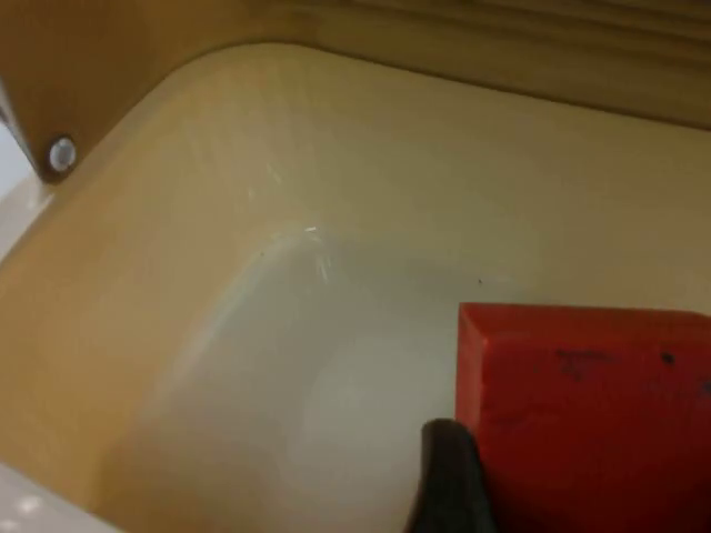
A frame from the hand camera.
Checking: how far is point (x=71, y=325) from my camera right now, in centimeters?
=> About 30.2 cm.
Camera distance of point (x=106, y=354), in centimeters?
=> About 32.7 cm.
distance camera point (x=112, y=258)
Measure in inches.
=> About 12.3 in.
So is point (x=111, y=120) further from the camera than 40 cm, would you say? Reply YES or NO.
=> NO.
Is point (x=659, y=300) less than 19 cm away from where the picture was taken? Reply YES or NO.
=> NO.
